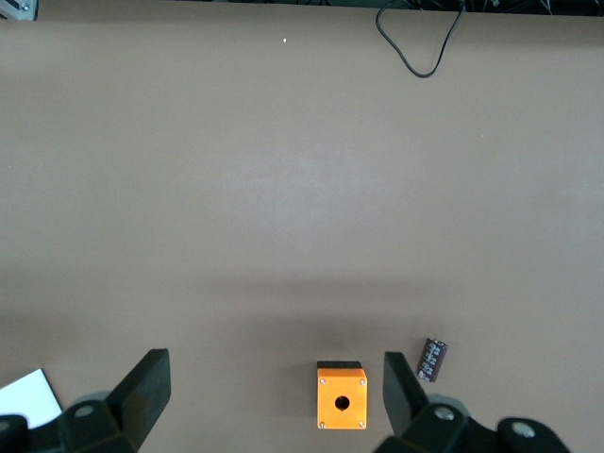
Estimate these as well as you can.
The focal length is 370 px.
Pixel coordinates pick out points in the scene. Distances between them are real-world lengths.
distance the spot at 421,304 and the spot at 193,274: It comes to 0.37 m.
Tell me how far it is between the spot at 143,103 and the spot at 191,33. Approximately 0.14 m.
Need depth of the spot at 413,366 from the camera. Looks like 0.59 m.
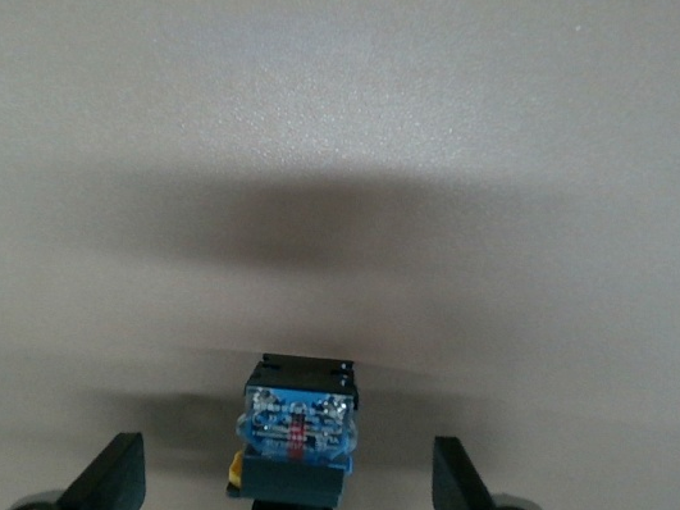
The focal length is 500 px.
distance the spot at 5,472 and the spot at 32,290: It comes to 0.08 m.
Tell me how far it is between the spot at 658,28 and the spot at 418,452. Approximately 0.16 m.
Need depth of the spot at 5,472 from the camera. Looks like 0.18 m.
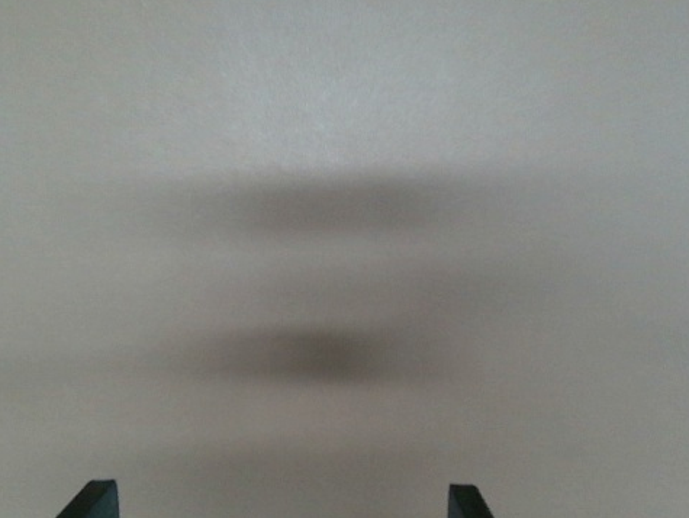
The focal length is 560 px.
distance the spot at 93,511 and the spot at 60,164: It comes to 0.24 m.
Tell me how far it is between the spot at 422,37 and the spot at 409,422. Approximately 0.23 m.
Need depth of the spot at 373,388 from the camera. Looks like 0.35 m.
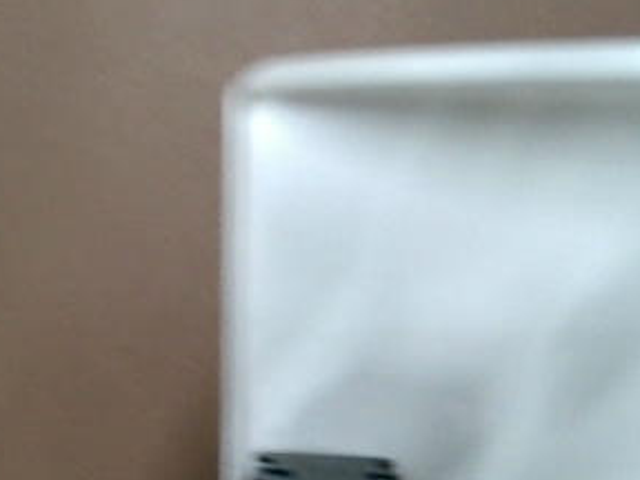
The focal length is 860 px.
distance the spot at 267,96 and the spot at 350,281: It comes to 0.04 m.
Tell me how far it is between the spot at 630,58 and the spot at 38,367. Approximately 0.20 m.
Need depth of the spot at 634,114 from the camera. Looks like 0.18 m.
